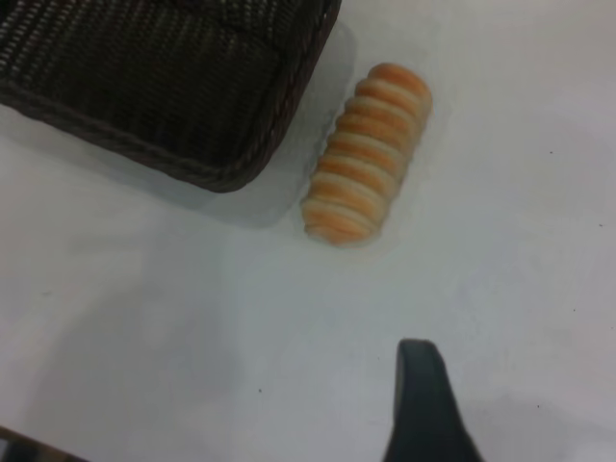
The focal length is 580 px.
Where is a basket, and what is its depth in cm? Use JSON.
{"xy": [187, 87], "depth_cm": 48.7}
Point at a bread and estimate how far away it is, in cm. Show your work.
Location: (360, 170)
Edge pixels: (330, 242), (403, 67)
Apparent span = sqrt((403 - 330)^2 + (242 - 67)^2) = 190 px
Actual span ≈ 14.4 cm
Distance = focal length * actual span / apparent span = 580 * 14.4 / 190 = 44.0 cm
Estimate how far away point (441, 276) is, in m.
0.434
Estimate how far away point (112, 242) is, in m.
0.482
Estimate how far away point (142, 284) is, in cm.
46.7
